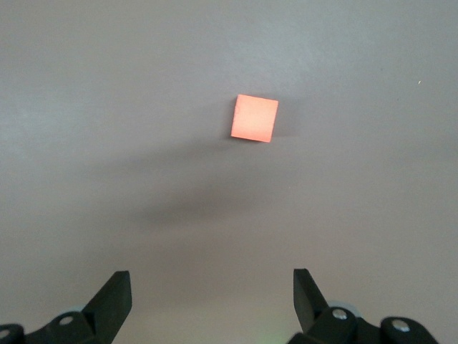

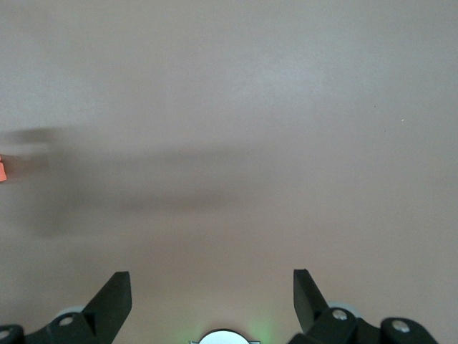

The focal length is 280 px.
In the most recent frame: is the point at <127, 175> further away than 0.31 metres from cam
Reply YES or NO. YES
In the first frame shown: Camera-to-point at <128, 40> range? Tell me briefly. 0.436 metres, roughly.
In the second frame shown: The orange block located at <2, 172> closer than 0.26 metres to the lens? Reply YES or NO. NO
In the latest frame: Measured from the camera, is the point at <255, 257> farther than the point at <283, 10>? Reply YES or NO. YES
